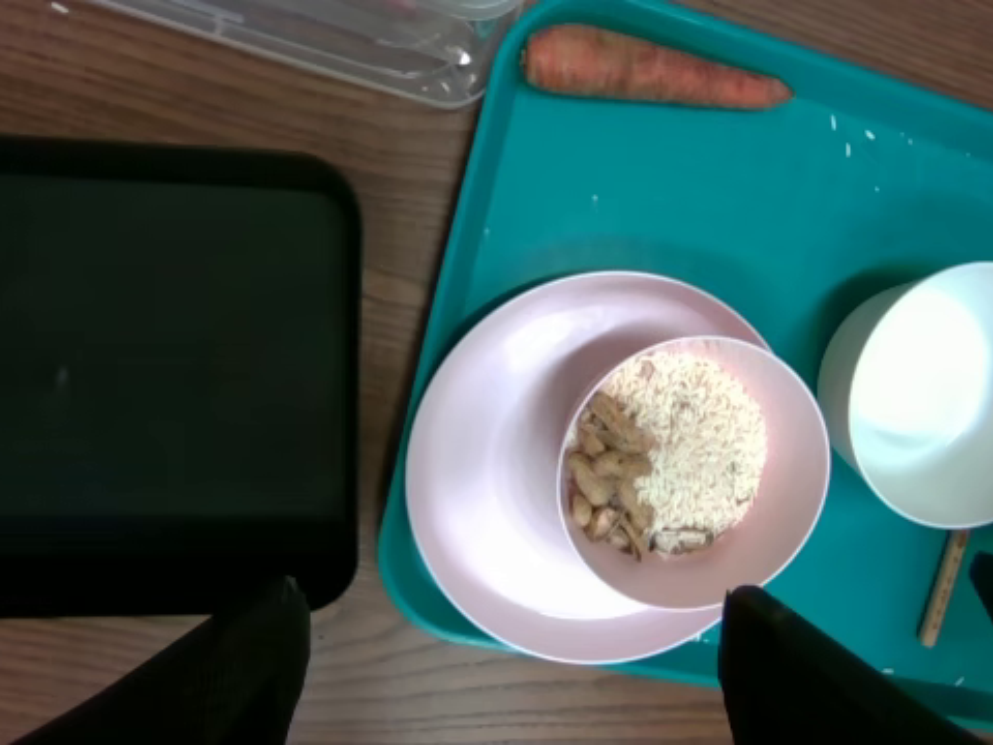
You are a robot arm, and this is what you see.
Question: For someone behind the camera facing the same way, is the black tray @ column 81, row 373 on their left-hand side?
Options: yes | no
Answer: yes

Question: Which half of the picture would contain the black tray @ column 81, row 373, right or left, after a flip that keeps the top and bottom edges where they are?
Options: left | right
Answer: right

